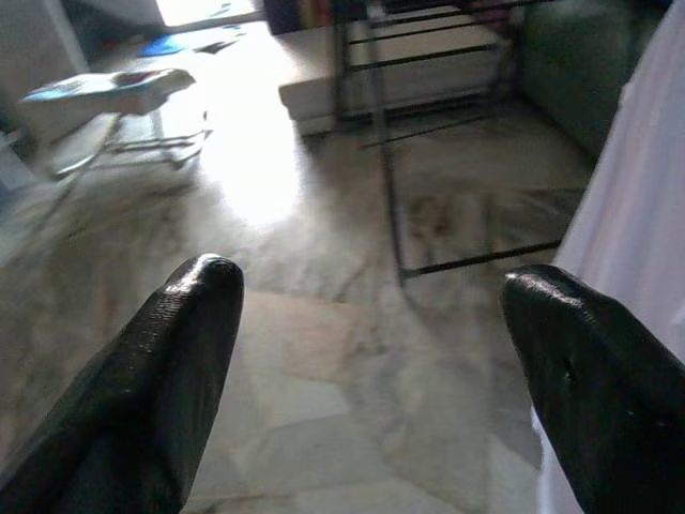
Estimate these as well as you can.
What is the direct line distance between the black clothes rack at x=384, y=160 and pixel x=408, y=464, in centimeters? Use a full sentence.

A string stretched from the black clothes rack at x=384, y=160 to pixel x=408, y=464 would measure 55.7 cm.

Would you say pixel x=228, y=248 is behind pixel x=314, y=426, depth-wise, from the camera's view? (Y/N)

Y.

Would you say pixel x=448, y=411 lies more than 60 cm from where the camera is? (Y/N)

Y.

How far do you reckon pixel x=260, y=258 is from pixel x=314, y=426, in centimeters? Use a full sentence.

The vector from pixel x=260, y=258 to pixel x=314, y=426 has a length of 45.3 cm.

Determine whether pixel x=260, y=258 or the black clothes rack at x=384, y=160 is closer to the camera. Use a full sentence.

The nearer to the camera, of pixel x=260, y=258 and the black clothes rack at x=384, y=160, is the black clothes rack at x=384, y=160.

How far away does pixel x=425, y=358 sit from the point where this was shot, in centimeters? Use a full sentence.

The camera is separated from pixel x=425, y=358 by 84.9 cm.

